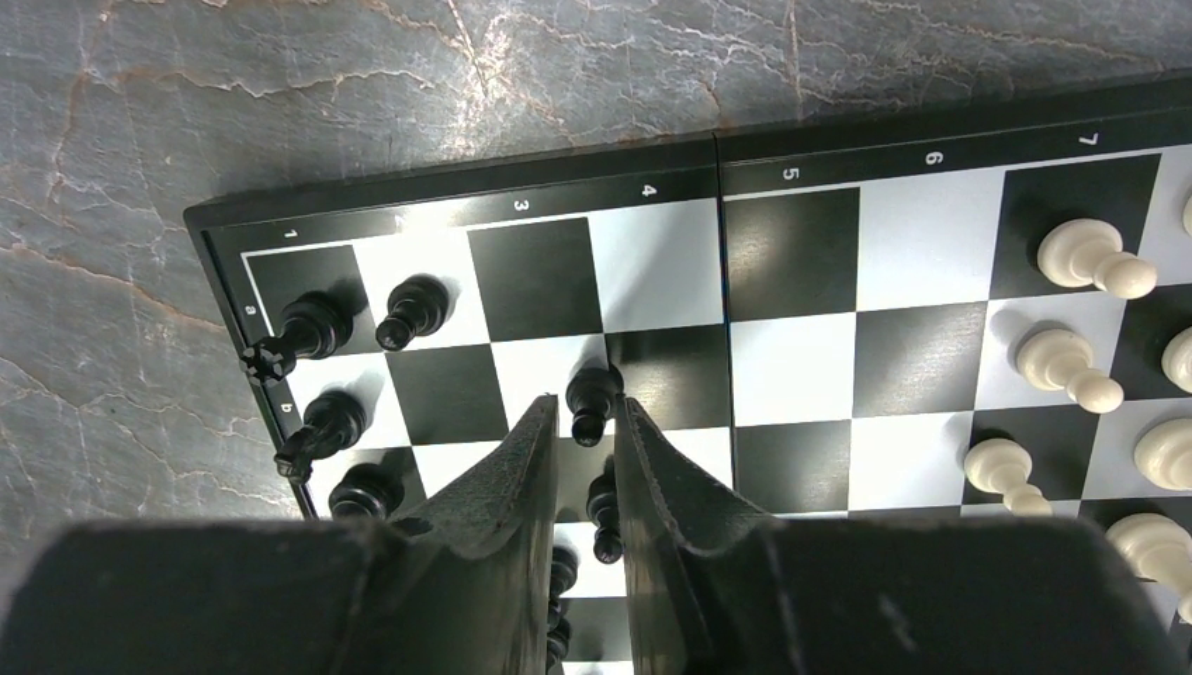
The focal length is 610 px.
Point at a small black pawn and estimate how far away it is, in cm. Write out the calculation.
Pixel: (419, 301)
Endpoints: (397, 285), (422, 335)
Size in pixels = √((422 − 397)² + (335 − 285)²) = 56 px
Actual size ≈ 1.5 cm
Depth = focal length × actual size / size in pixels = 610 × 1.5 / 56 = 16.3 cm
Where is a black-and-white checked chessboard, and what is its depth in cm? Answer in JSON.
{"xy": [787, 270], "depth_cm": 15.1}
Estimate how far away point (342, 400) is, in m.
0.177
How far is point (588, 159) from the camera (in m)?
0.146
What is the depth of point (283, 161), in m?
0.169
